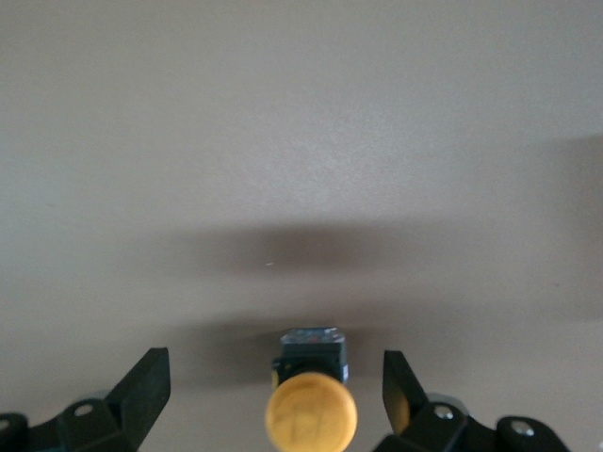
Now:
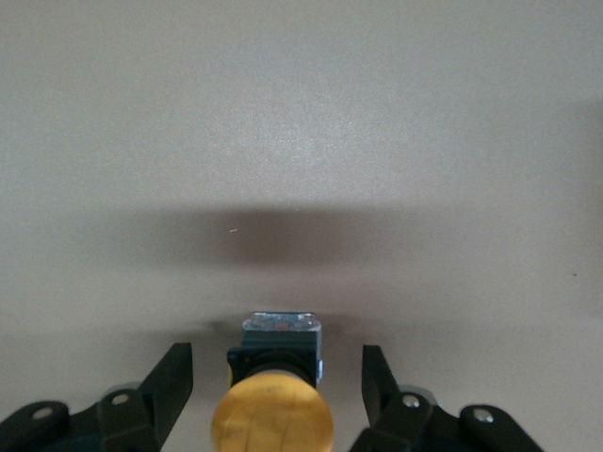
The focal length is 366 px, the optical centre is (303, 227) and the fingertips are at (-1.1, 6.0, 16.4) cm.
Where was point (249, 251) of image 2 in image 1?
[278, 261]
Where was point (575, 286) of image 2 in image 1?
[558, 295]
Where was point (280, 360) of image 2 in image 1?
[313, 365]
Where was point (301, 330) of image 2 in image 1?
[328, 342]
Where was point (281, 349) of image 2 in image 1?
[313, 357]
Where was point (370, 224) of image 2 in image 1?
[381, 238]
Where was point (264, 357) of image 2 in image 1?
[300, 363]
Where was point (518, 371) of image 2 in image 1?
[515, 368]
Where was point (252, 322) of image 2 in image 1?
[289, 337]
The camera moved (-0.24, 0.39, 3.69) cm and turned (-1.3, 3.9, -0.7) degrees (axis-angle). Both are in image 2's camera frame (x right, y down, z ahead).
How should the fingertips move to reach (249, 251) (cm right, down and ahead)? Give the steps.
In image 1: (278, 261)
Lens distortion: small
Without the rotation = (278, 261) rotated by (1.3, -3.9, 0.7) degrees = (253, 252)
Parallax in x = 253 - 249 = 4 px, too small to triangulate
Estimated depth ~ 18.7 cm
Right of the camera = (x - centre x) * depth / focal length = (249 - 303) * 18.7 / 366 = -2.8 cm
Down from the camera = (y - centre y) * depth / focal length = (251 - 227) * 18.7 / 366 = 1.2 cm
Offset = (right, down, depth) - fingertips = (-2.8, 1.2, 18.7) - (-1.1, 6.0, 16.4) = (-1.7, -4.8, 2.3) cm
If I closed now, would that point be between the fingertips? no
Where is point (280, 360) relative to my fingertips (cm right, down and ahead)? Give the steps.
In image 1: (313, 365)
Lens distortion: small
Without the rotation = (313, 365) rotated by (1.3, -3.9, 0.7) degrees = (286, 356)
Parallax in x = 286 - 280 = 6 px, too small to triangulate
Estimated depth ~ 14.2 cm
Right of the camera = (x - centre x) * depth / focal length = (280 - 303) * 14.2 / 366 = -0.9 cm
Down from the camera = (y - centre y) * depth / focal length = (360 - 227) * 14.2 / 366 = 5.2 cm
Offset = (right, down, depth) - fingertips = (-0.9, 5.2, 14.2) - (-1.1, 6.0, 16.4) = (0.2, -0.8, -2.2) cm
If I closed now, would that point be between the fingertips? maybe
